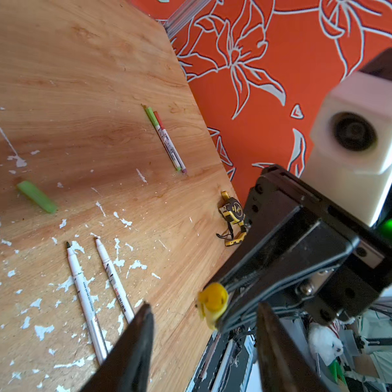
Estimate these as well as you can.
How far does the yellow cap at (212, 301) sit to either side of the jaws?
right 0.7 cm
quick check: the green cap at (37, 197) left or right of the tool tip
left
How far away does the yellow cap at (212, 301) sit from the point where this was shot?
about 10.7 cm
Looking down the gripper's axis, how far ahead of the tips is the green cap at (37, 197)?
about 14.8 cm
